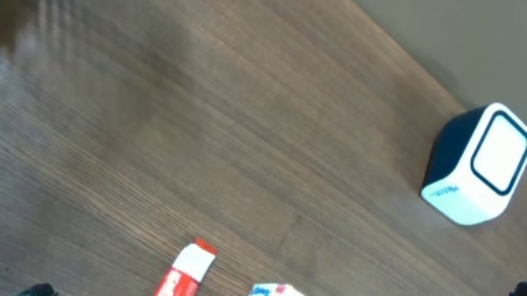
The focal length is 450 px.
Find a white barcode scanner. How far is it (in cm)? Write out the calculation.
Location: (485, 143)
Edge pixels: (440, 210), (515, 115)
Apparent span = sqrt((515 - 440)^2 + (210 - 115)^2) = 121 px
Actual span: about 13.8 cm
Distance = focal length * actual span / apparent span = 450 * 13.8 / 121 = 51.3 cm
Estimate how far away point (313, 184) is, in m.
0.447
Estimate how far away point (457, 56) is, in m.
0.564
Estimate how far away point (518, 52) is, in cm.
52.5
